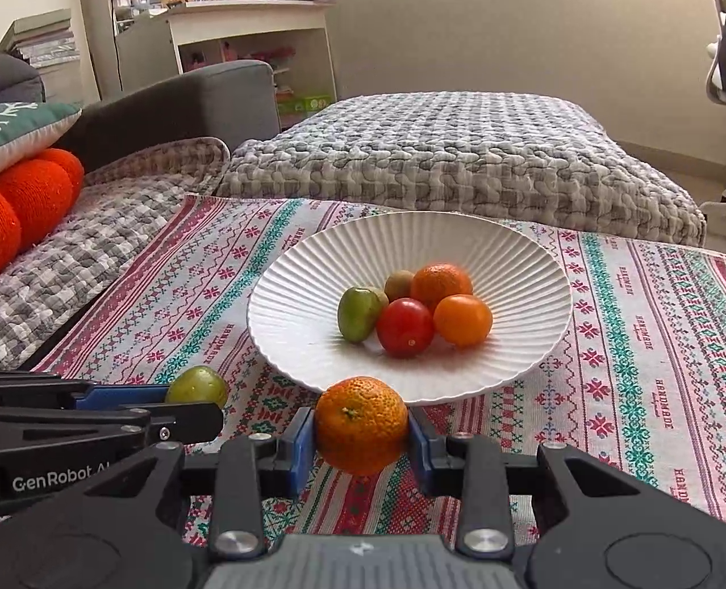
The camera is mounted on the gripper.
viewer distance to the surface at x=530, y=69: 1556 millimetres
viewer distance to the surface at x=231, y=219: 435 millimetres
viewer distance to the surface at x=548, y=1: 1344 millimetres
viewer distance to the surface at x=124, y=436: 105 millimetres
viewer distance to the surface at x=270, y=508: 193 millimetres
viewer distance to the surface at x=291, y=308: 287 millimetres
